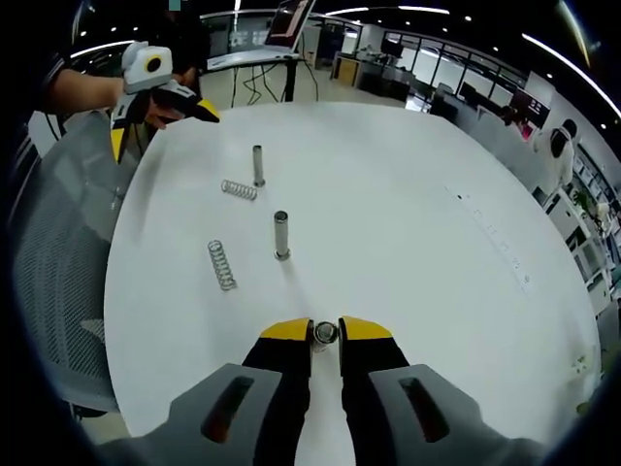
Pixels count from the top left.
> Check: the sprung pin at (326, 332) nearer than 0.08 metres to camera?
Nope
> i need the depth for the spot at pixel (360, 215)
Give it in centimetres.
25.9
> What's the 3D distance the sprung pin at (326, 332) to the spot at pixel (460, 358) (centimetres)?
16.5
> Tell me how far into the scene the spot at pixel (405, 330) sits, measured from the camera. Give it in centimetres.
16.9
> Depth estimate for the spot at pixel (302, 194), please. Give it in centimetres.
27.0
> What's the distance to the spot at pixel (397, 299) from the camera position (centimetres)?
18.9
